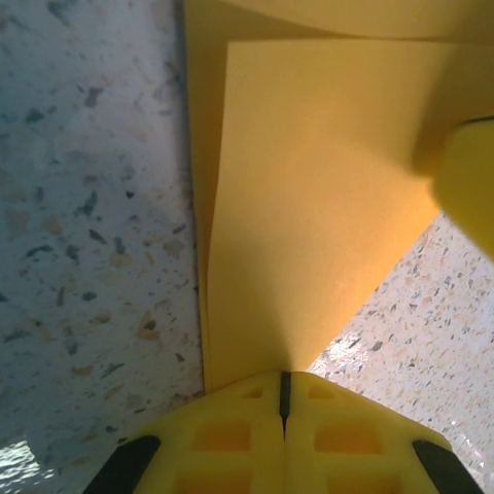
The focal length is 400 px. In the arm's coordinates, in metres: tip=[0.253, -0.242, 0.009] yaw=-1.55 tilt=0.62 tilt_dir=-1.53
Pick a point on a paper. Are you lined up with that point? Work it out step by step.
Paper: at (319, 128)
Going straight down, the gripper lands at: (279, 387)
Error right in the picture ≈ 0.007 m
Error up in the picture ≈ 0.060 m
Picture right, in the arm's axes = (cos(yaw), sin(yaw)) = (cos(-1.55), sin(-1.55)) = (0.021, -1.000)
Picture up, in the arm's axes = (-sin(yaw), cos(yaw)) = (1.000, 0.021)
Move = error right * picture right + error up * picture up = 0.007 * (0.021, -1.000) + 0.060 * (1.000, 0.021) = (0.060, -0.006) m
Goal = tip + move = (0.253, -0.242) + (0.060, -0.006) = (0.313, -0.248) m
Distance to move = sqrt(0.060^2 + (-0.006)^2) = 0.060 m
Lined up (within 0.02 m)? 0.060 >= 0.02, so no
